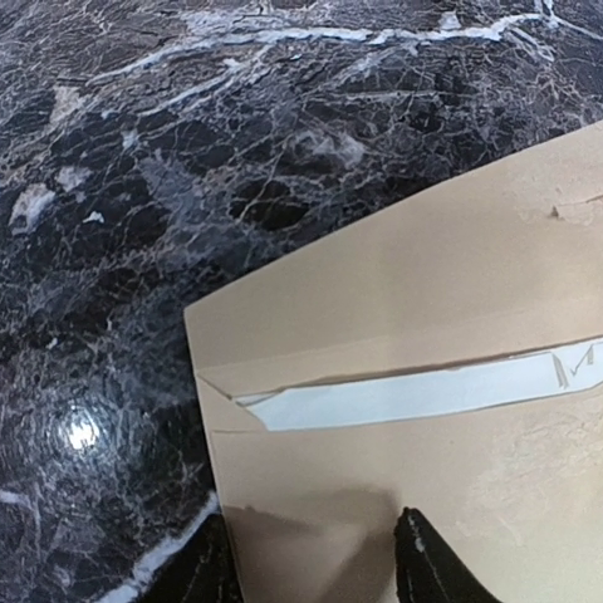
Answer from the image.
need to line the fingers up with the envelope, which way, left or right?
right
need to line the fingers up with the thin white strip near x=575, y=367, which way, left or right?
right
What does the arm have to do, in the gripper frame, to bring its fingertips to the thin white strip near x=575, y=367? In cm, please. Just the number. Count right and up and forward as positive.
7.5, 2.7, 2.8
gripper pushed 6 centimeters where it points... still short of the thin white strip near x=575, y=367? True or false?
false
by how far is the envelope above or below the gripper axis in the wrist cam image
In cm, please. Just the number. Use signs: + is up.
5.7
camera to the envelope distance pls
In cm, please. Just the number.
11.4
